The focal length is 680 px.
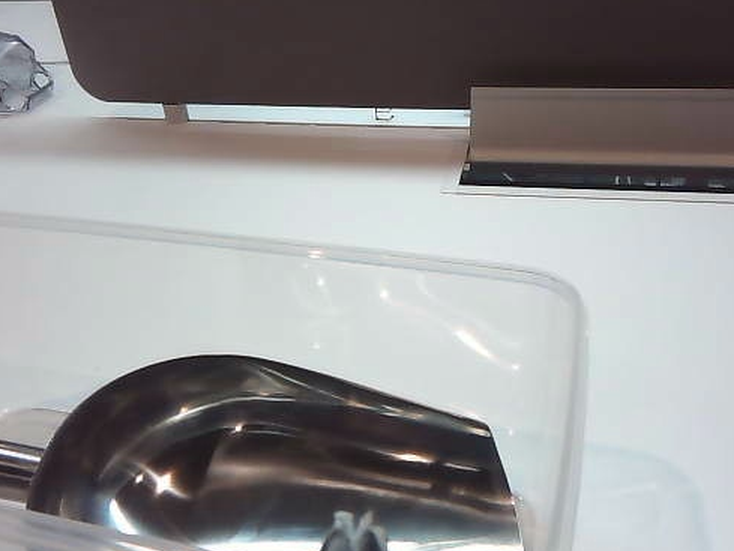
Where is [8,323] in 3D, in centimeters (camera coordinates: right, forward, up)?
(-16.6, 33.0, -2.2)

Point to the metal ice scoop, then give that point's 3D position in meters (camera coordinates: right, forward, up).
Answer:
(285, 470), at (-0.030, 0.256, -0.073)

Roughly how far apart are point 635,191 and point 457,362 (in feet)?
1.01

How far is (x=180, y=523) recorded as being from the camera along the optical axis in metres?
0.24

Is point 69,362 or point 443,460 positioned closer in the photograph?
point 443,460

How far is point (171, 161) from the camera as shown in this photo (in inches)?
25.36

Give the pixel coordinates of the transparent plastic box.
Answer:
(569, 329)

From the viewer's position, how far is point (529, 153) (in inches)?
24.09

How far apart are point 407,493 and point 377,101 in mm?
471

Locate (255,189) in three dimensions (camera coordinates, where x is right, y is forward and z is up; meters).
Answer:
(-0.092, 0.575, 0.071)

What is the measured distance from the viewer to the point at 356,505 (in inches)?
9.89

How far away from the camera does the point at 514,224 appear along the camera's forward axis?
1.637 feet

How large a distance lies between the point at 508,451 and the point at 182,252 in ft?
0.54

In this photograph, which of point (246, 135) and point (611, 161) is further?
point (246, 135)

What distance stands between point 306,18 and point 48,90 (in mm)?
388

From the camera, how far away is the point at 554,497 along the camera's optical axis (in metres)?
0.28

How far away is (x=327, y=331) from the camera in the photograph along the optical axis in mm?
296

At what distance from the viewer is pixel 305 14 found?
0.62 meters

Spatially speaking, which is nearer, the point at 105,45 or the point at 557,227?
the point at 557,227
